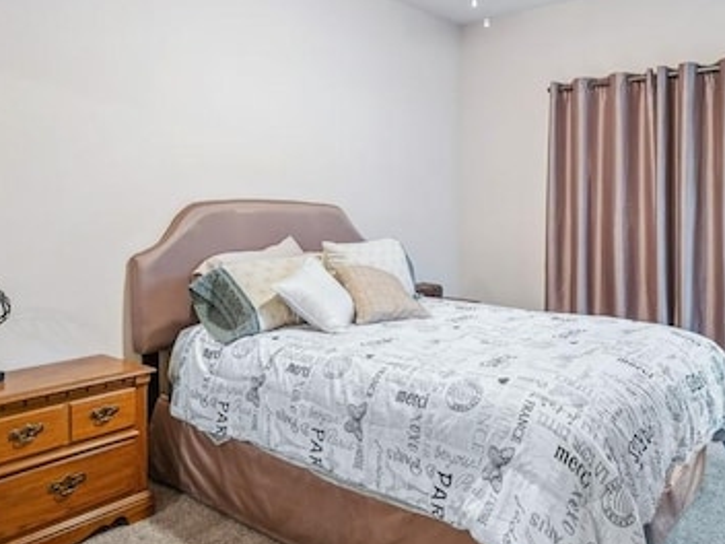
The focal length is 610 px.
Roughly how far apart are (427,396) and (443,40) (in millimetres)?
3633

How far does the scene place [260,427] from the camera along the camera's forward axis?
2476 mm

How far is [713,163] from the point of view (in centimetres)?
357

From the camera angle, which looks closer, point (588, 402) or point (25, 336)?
point (588, 402)

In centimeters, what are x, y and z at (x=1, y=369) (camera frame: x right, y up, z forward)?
(-147, -39, 267)

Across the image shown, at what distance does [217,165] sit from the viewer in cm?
339

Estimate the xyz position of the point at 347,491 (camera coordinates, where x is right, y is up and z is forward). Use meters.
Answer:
(-0.04, -0.75, 2.20)

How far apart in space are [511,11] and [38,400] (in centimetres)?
401

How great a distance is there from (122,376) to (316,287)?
34.7 inches

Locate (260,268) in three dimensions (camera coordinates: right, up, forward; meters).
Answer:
(-0.48, 0.03, 2.99)

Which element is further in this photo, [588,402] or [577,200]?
[577,200]

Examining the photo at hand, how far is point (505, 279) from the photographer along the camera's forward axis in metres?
4.84

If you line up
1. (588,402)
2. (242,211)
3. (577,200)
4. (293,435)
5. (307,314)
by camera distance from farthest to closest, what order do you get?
(577,200) → (242,211) → (307,314) → (293,435) → (588,402)

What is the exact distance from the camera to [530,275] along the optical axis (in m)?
4.68

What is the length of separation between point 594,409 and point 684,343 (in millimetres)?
940

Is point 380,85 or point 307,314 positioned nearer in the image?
point 307,314

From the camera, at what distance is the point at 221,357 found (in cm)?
272

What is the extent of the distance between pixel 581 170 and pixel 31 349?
3390mm

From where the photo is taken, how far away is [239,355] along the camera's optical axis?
265cm

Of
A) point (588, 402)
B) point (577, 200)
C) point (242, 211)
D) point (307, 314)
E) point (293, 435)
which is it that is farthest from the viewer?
point (577, 200)

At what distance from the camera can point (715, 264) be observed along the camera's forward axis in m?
3.56

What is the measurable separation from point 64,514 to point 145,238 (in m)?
1.24

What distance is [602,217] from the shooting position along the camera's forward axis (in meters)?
4.08
